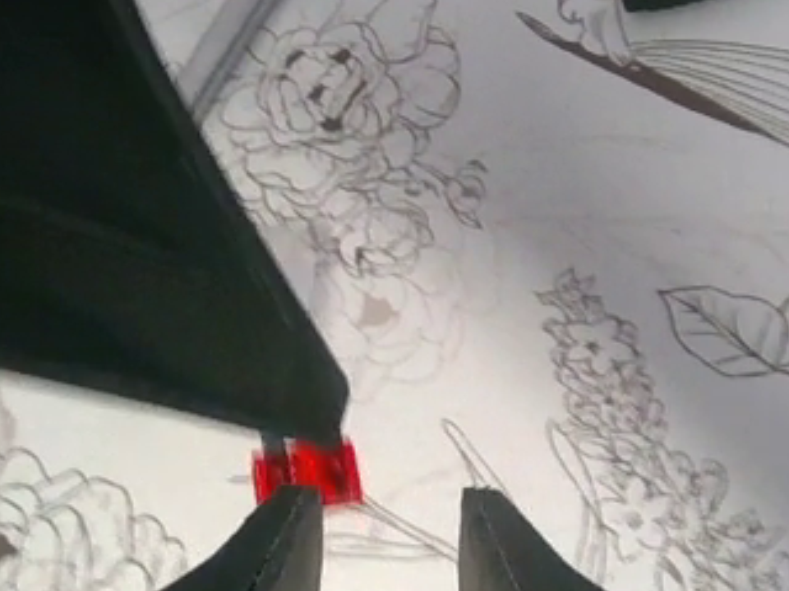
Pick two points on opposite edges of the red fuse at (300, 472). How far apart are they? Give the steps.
Actual size: about 1.9 cm
Opposite edges: (252, 472), (358, 472)
Apparent size = 358 - 252 = 106 px
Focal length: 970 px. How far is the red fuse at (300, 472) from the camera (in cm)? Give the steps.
Distance from the camera = focal length * actual size / apparent size = 970 * 1.9 / 106 = 17.4 cm
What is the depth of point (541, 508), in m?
0.285
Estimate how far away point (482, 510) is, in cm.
12.8
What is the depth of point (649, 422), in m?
0.284
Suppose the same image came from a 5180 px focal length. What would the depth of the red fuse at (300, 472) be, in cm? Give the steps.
Distance from the camera = focal length * actual size / apparent size = 5180 * 1.9 / 106 = 92.8 cm
